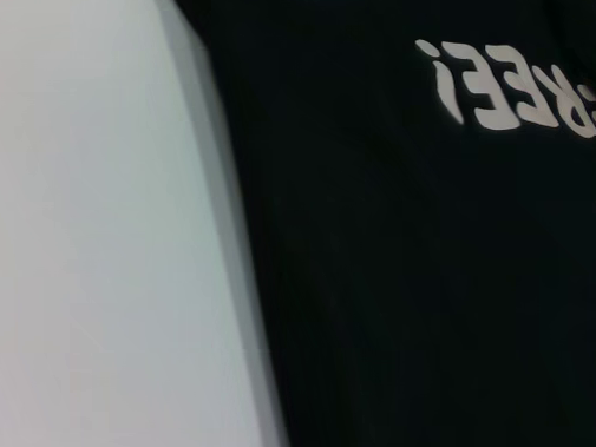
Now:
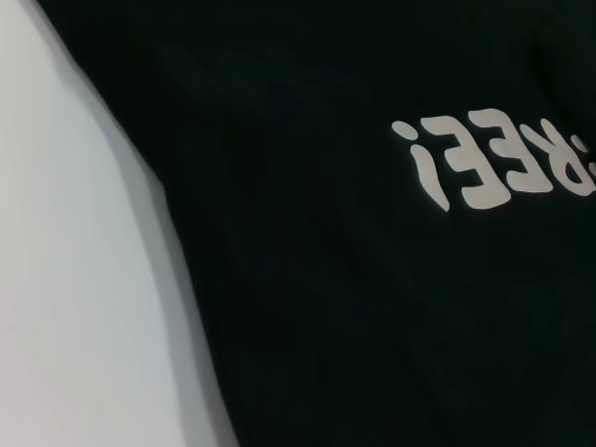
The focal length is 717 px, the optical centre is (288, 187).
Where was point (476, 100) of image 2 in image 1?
[492, 37]
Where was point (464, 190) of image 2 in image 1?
[477, 110]
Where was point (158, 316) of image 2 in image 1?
[199, 157]
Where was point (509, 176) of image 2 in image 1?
[519, 106]
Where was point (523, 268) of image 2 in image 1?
[526, 185]
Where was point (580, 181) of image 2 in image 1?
[583, 124]
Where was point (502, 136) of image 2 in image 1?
[515, 71]
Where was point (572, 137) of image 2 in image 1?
[579, 86]
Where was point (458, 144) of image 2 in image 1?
[475, 69]
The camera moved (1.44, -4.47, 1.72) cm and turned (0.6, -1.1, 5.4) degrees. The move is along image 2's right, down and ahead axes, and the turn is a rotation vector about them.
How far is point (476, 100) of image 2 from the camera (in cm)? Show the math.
In image 1: (492, 37)
Lens distortion: small
With the camera's turn undone = (492, 37) rotated by (-0.6, 1.1, -5.4) degrees = (492, 25)
Shift in y = 25 - 100 = -75 px
Pixels from centre = 25 - 187 = -162 px
Depth = (focal length · move down - pixels from centre · move ahead) / shift = (717 · (-4.47) - (-162) · 1.72) / (-75) = (-3204.99 - (-278.64)) / (-75) = -2926.35 / (-75) = 39.0 cm
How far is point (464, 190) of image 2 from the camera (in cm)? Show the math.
In image 1: (477, 110)
Lens distortion: small
With the camera's turn undone = (477, 110) rotated by (-0.6, 1.1, -5.4) degrees = (484, 99)
Shift in y = 99 - 190 = -91 px
Pixels from centre = 99 - 187 = -88 px
Depth = (focal length · move down - pixels from centre · move ahead) / shift = (717 · (-4.47) - (-88) · 1.72) / (-91) = (-3204.99 - (-151.36)) / (-91) = -3053.63 / (-91) = 33.6 cm
